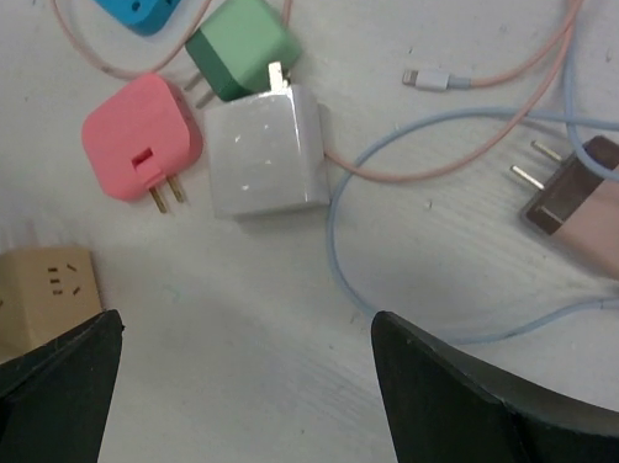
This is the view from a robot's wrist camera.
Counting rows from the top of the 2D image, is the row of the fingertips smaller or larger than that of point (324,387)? The row number is smaller for the fingertips.
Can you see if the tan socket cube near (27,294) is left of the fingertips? yep
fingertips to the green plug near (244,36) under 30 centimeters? yep
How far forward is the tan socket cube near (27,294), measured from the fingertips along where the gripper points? The gripper's remaining advance to be level with the tan socket cube near (27,294) is 0.067 meters.
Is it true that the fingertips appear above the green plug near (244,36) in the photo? Nope.
